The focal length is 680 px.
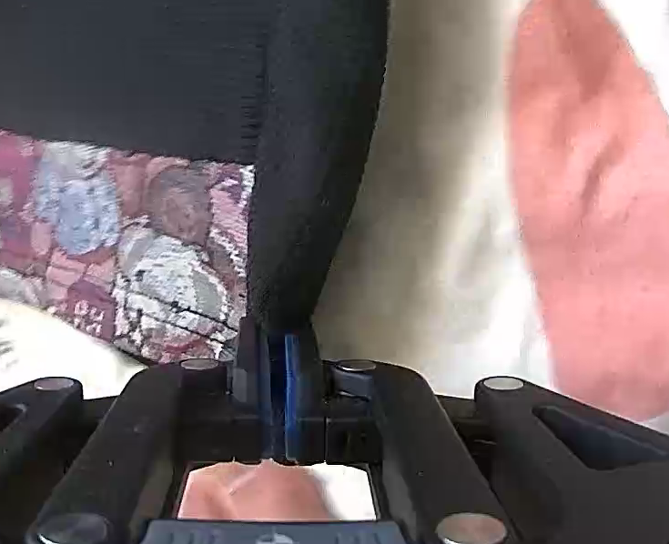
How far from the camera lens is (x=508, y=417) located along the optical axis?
8.5cm

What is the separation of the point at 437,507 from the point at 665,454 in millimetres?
31

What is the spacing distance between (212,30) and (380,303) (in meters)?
0.09

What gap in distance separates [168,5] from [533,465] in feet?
0.57

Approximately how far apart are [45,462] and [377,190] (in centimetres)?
11.2

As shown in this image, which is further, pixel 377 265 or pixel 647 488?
pixel 377 265

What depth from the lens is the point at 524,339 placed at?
0.504ft

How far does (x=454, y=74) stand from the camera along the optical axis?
15.3 cm

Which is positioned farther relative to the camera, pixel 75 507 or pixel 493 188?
pixel 493 188

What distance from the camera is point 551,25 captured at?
5.55 inches

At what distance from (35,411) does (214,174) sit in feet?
0.41

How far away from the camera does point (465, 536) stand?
6.0cm

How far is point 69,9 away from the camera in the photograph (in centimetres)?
21.1

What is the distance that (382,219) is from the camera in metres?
0.17

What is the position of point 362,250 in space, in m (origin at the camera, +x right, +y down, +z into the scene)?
(0.007, -0.005, 0.171)

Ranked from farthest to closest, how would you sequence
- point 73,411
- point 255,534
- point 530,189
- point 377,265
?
point 377,265 → point 530,189 → point 73,411 → point 255,534

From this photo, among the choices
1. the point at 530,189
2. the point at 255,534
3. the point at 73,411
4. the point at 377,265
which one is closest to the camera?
the point at 255,534

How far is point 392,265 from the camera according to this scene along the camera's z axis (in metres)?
0.17

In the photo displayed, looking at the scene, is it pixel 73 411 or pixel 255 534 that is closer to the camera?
pixel 255 534

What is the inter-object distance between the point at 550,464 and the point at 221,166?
14.4 centimetres

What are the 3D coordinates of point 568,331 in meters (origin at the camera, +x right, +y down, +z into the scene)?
(0.053, 0.014, 0.148)

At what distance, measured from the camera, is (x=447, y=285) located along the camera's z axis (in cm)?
16.2

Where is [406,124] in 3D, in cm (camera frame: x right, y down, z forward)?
(1.8, -3.5, 16.1)
